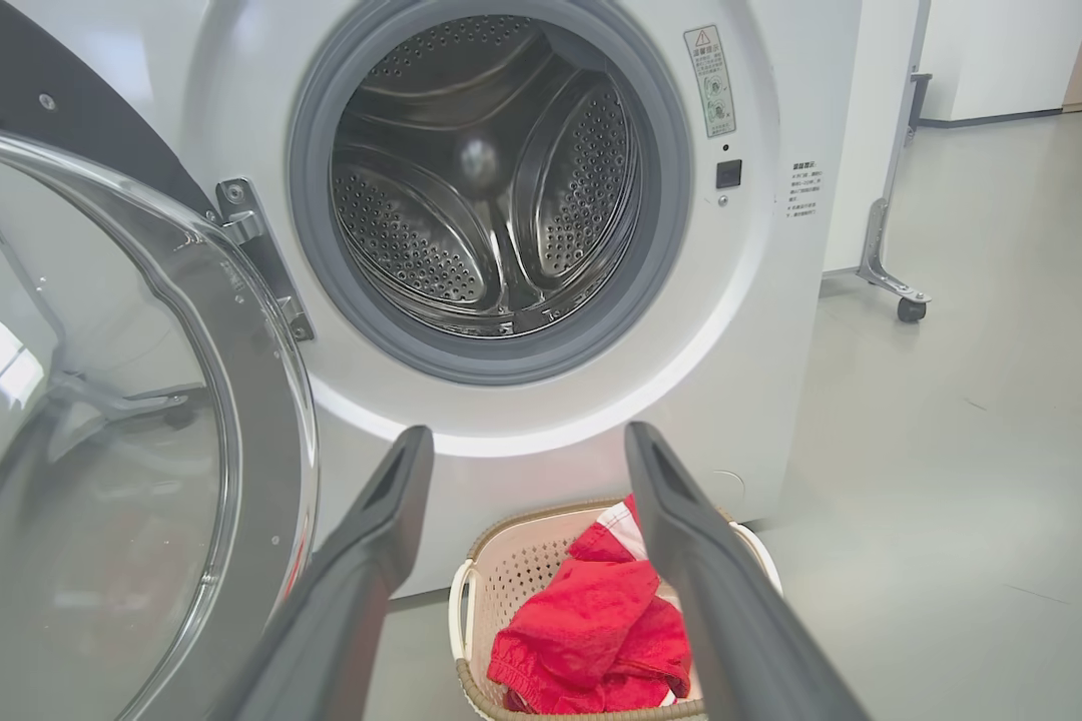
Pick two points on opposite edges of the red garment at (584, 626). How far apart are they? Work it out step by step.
True size ≈ 15.4 cm
Opposite edges: (489, 666), (656, 597)
Size in pixels = √((656 − 489)² + (666 − 597)²) = 181 px
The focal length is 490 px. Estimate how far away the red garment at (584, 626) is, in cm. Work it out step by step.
Depth = focal length × true size ÷ size in pixels = 490 × 15.4 ÷ 181 = 41.7 cm
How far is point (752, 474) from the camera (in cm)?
55.9
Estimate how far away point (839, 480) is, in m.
0.679
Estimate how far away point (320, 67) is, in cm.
33.2
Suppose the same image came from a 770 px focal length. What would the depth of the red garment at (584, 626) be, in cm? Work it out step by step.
Depth = focal length × true size ÷ size in pixels = 770 × 15.4 ÷ 181 = 65.5 cm
